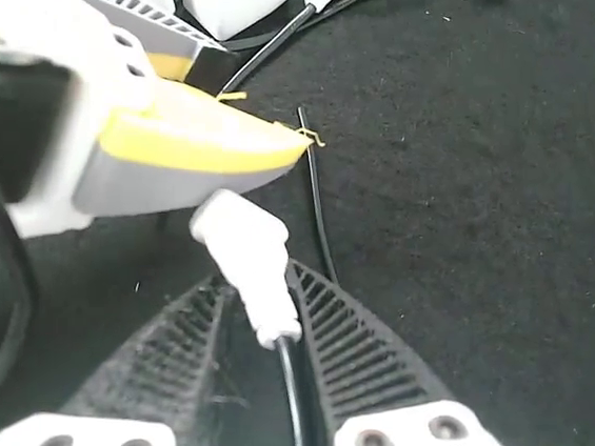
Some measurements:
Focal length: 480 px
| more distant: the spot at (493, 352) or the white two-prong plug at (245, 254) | the spot at (493, 352) |
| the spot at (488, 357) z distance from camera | 20.0 centimetres |
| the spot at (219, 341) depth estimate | 9.9 centimetres |
